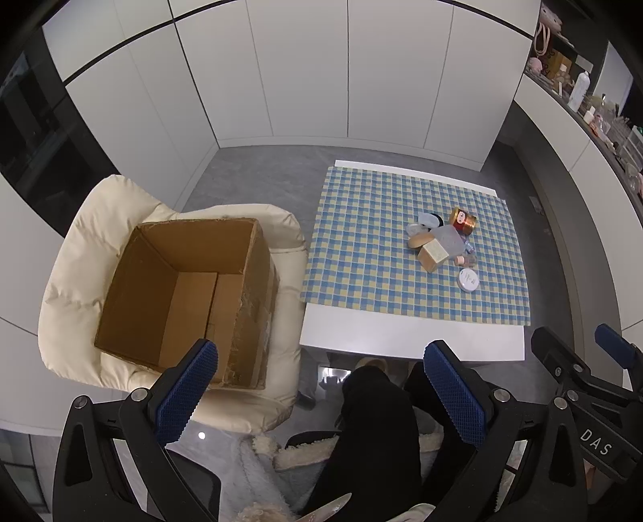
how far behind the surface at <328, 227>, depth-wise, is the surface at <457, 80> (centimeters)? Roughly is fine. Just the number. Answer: 22
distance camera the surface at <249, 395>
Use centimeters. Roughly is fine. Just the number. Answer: 46
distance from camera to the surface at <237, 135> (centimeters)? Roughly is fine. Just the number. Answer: 140
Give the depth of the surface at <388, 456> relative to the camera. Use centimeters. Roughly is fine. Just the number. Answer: 29
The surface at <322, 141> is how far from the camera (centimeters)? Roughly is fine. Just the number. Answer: 139
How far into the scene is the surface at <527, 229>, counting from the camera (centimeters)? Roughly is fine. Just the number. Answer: 111
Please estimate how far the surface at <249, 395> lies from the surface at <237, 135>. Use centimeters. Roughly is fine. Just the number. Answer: 155
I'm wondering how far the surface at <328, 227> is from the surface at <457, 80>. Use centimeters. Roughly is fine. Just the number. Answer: 111
